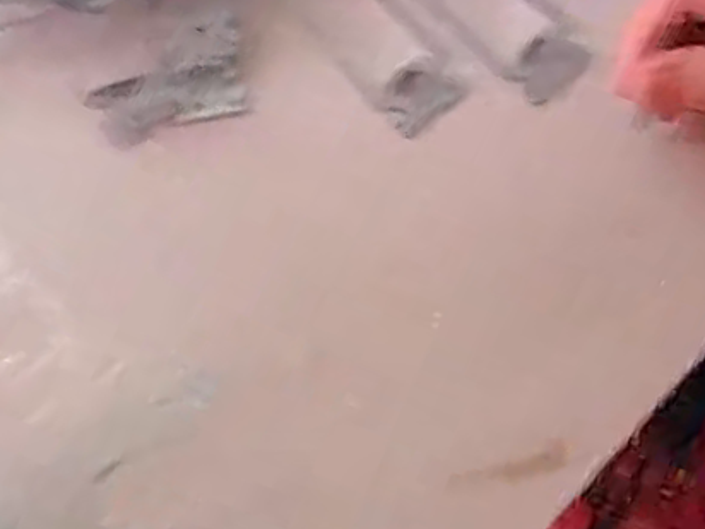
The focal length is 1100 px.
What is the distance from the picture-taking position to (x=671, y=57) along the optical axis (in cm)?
39.6

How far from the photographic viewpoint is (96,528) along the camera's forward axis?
393 mm

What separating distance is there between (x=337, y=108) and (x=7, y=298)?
0.146m

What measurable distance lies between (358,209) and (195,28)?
0.328 feet

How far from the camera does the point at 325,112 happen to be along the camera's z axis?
1.473 ft

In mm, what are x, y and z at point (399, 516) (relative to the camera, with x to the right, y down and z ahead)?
(18, 93, 412)

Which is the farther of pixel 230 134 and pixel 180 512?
pixel 230 134

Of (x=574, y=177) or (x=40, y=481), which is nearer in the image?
(x=40, y=481)

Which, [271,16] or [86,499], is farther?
[271,16]

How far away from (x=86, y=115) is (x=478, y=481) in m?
0.212

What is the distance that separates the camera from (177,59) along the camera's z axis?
1.474 feet

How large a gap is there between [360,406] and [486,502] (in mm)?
60

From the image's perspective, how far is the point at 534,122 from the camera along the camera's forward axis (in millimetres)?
442

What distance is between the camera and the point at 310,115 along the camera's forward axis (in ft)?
1.476

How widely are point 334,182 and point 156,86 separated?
0.081m

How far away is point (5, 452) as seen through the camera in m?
0.394

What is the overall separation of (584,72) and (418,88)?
0.223 ft

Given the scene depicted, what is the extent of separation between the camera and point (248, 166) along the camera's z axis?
0.452 metres

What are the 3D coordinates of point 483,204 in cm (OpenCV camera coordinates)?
(5.4, -2.5, 45.1)

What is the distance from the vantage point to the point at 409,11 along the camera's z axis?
1.502 ft

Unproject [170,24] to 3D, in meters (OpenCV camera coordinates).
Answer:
(-0.074, -0.098, 0.449)
